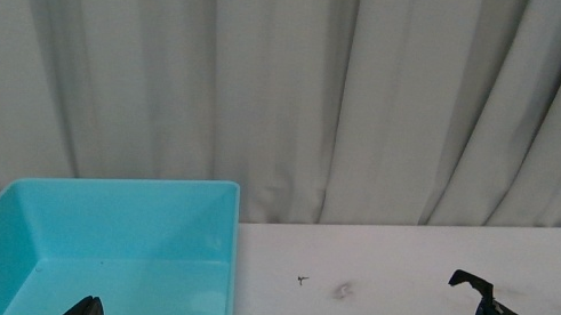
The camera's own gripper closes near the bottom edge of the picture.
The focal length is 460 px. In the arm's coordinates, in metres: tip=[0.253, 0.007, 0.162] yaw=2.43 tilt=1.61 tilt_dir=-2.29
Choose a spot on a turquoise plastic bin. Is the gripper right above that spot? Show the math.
Turquoise plastic bin: at (145, 245)
Spot straight below the gripper: below the image
Gap right in the image ≈ -0.106 m
Gap up in the image ≈ 0.351 m
Image right, in the arm's axes = (cos(yaw), sin(yaw)) = (cos(2.43), sin(2.43)) = (-0.757, 0.653)
Image up, in the arm's axes = (-sin(yaw), cos(yaw)) = (-0.653, -0.757)
Move = gap right * image right + gap up * image up = -0.106 * (-0.757, 0.653) + 0.351 * (-0.653, -0.757) = (-0.149, -0.335) m
New position = tip + move = (0.253, 0.007) + (-0.149, -0.335) = (0.104, -0.328) m
Length of the move = sqrt((-0.149)^2 + (-0.335)^2) = 0.367 m
Lined up (within 0.02 m)? 0.367 >= 0.02, so no
